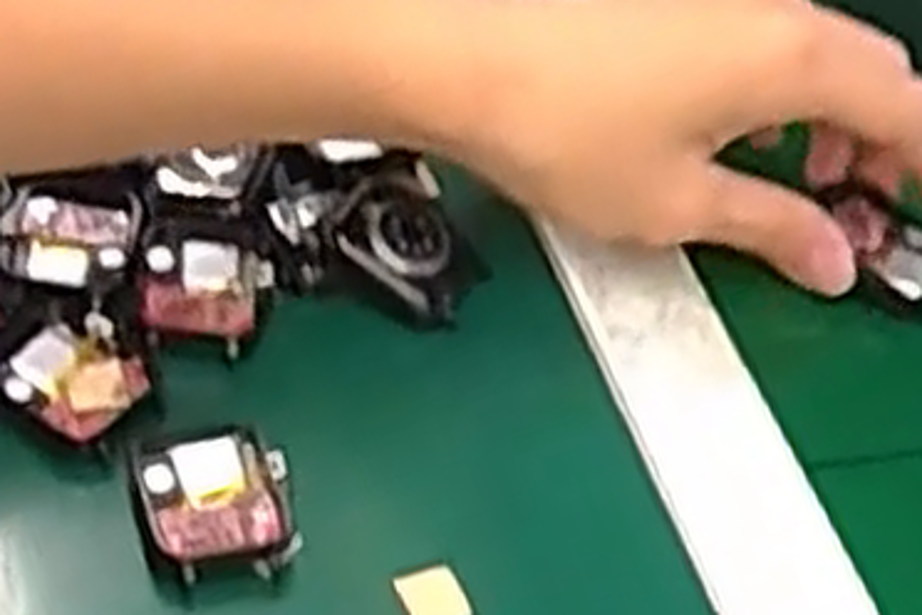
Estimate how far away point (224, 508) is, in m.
0.462
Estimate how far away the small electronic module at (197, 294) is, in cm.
51.5
